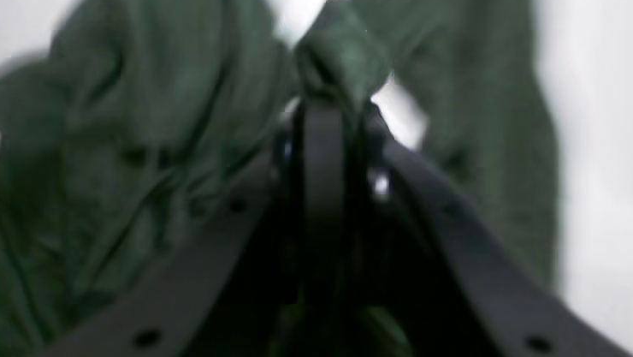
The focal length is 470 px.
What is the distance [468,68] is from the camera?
8.62 inches

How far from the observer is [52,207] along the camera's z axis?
226mm

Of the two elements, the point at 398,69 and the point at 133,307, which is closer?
the point at 133,307

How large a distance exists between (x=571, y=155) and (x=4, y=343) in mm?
304

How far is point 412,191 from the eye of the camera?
86 millimetres

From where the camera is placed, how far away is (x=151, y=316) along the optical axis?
62mm

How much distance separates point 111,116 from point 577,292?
268 millimetres

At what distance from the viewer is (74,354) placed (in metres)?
0.056

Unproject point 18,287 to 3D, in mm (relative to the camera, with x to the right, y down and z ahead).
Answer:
(-141, 52, 230)

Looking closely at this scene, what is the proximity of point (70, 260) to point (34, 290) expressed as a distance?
23mm

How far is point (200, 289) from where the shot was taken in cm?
6.7

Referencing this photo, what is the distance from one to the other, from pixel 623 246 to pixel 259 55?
0.756ft

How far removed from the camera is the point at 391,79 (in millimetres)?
219

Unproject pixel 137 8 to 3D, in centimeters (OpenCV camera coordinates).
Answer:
(-8.1, -7.7, 21.7)

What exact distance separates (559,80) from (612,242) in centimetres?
10.2

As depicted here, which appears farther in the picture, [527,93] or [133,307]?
[527,93]

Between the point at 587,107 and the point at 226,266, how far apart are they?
0.241 m

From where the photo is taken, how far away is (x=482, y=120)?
0.223m

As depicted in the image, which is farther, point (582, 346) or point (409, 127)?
point (409, 127)

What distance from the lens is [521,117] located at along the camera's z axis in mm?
227

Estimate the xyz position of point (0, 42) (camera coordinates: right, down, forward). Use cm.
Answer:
(-15.4, -6.7, 23.6)
